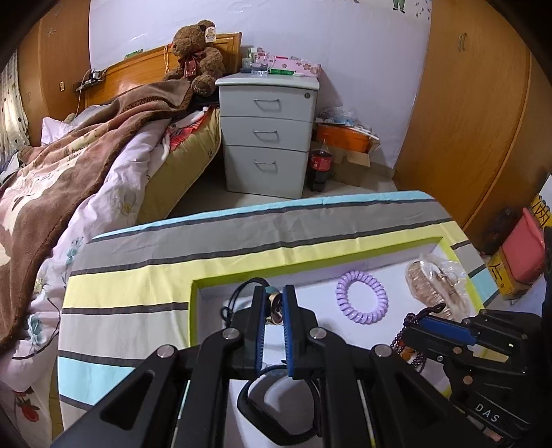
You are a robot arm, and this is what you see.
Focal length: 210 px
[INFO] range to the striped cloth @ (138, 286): 0.176 m
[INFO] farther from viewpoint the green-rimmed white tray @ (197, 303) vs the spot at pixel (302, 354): The green-rimmed white tray @ (197, 303)
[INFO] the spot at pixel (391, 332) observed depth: 0.157 m
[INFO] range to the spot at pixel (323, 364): 0.065 m
